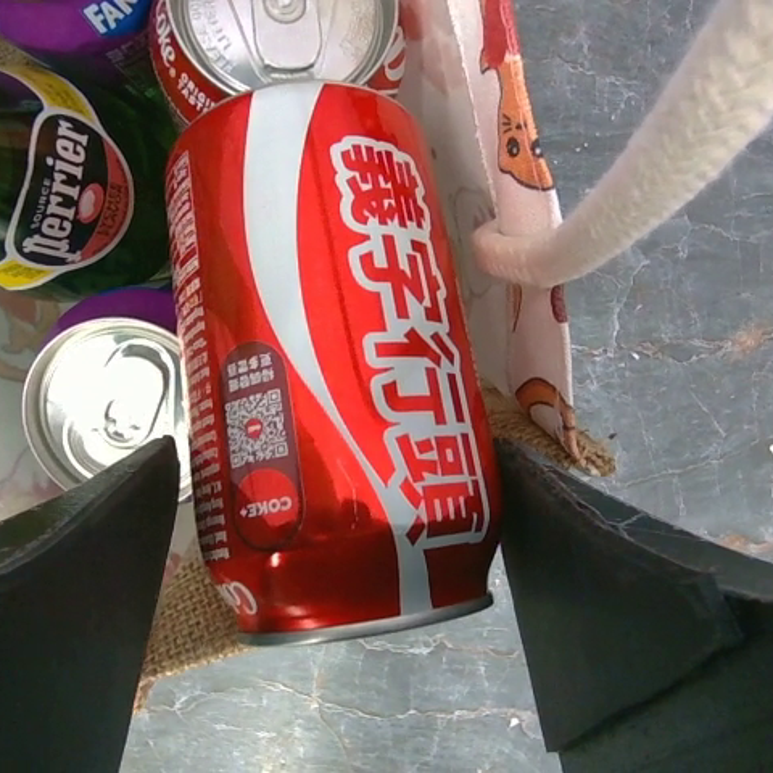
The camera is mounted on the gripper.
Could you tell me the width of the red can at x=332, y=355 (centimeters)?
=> 5.8 cm
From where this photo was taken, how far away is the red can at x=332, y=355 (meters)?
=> 0.113 m
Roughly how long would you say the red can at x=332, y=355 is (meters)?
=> 0.105 m
